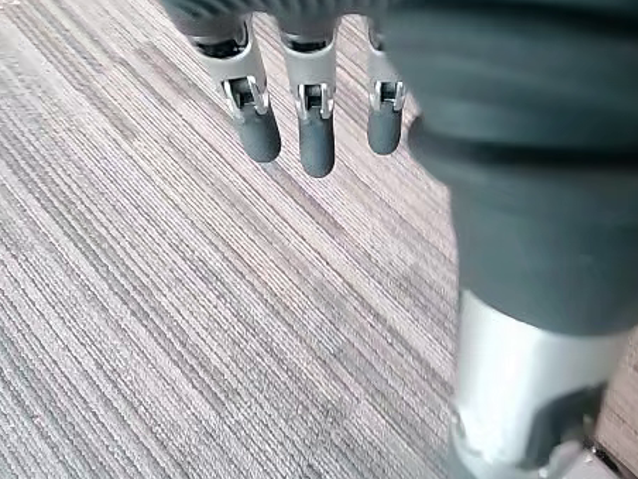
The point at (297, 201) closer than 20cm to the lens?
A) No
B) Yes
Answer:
A
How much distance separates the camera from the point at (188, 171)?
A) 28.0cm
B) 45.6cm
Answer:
B
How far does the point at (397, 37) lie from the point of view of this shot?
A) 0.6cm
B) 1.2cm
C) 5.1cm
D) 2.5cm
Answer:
C
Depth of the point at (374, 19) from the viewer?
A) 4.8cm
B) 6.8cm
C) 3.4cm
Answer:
B
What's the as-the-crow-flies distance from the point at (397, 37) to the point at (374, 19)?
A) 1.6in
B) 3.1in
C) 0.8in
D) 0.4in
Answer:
C
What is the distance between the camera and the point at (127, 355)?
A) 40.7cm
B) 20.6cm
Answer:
A
